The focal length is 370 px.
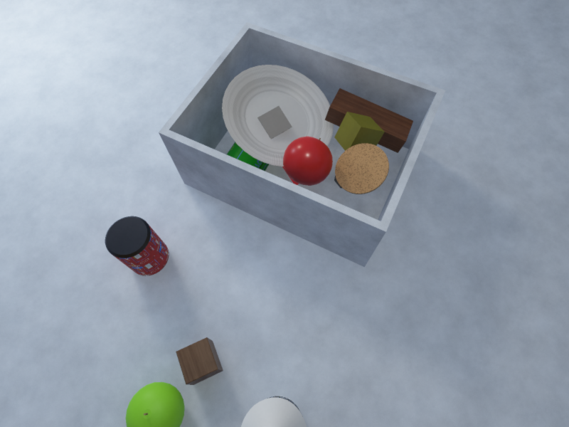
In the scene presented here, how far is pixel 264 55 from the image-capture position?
766mm

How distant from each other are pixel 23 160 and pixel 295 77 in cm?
60.9

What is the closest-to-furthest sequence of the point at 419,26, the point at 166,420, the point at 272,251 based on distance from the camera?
the point at 166,420
the point at 272,251
the point at 419,26

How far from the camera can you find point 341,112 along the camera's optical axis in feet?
2.20

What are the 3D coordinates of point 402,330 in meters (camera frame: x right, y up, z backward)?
(0.204, -0.202, -0.639)

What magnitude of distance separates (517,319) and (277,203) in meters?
0.46

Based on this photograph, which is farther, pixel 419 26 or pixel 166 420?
pixel 419 26

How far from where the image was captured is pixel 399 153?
793mm

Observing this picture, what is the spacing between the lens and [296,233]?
70.6 centimetres

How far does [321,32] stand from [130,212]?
0.66 m

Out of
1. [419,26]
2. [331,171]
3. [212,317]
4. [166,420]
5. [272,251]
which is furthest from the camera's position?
[419,26]

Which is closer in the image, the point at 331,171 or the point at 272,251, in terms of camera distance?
the point at 272,251

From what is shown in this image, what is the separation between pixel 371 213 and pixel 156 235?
0.41 meters

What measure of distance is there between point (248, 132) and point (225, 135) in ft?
0.52

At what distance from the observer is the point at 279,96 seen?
0.72 meters

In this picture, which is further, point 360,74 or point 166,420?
point 360,74

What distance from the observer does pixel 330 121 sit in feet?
2.30

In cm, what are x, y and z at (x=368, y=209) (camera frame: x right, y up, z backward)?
(16.6, 0.8, -73.6)

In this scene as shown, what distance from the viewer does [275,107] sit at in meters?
0.71

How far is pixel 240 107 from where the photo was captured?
684 millimetres

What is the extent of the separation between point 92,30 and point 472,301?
1.10m

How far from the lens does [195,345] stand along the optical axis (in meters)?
0.58

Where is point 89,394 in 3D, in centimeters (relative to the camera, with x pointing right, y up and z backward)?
(-31.6, -29.4, -60.1)
